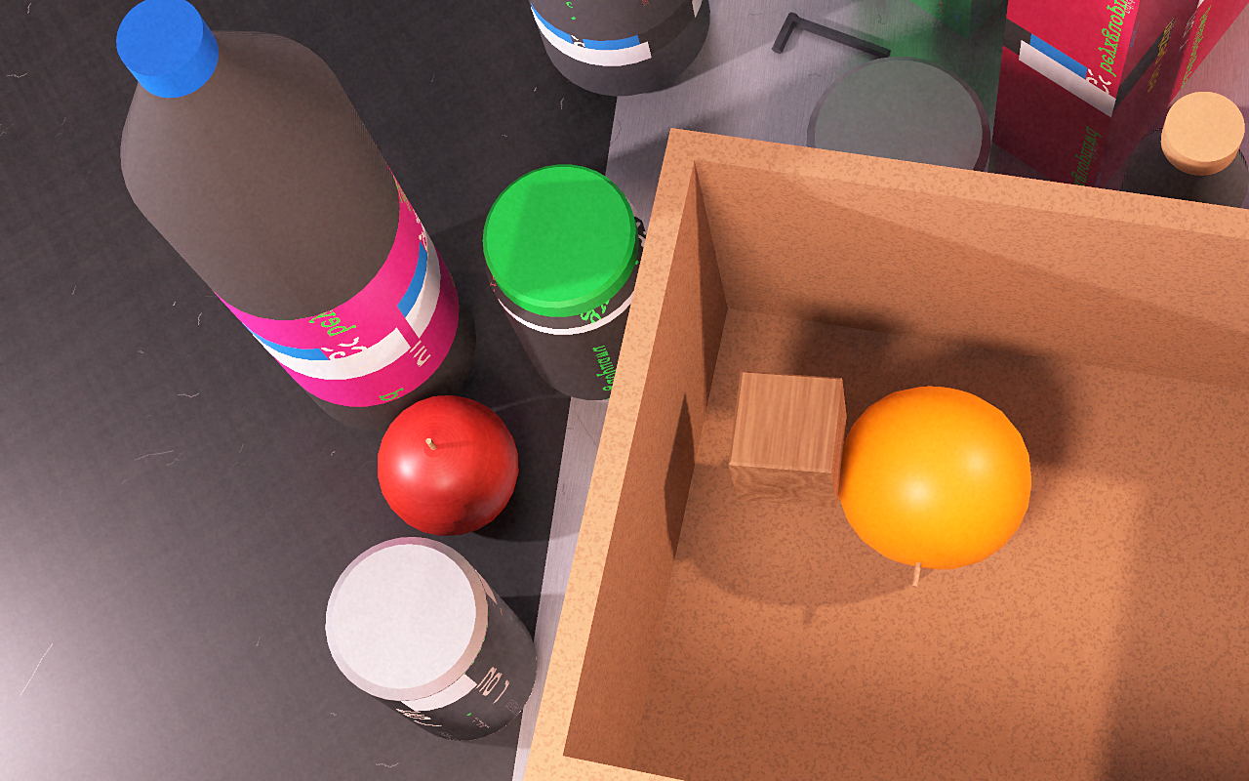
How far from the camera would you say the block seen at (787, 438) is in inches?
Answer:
31.3 inches
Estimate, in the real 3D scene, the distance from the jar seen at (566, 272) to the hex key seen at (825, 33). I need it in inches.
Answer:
9.2 inches
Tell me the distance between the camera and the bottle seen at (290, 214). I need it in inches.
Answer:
27.7 inches
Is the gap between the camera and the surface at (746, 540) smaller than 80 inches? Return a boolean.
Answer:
true
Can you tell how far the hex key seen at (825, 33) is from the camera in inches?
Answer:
37.6 inches
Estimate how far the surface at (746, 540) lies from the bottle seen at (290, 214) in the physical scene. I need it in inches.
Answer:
11.2 inches
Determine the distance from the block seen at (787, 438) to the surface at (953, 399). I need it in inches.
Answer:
3.0 inches
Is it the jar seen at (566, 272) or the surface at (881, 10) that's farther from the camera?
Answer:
the surface at (881, 10)
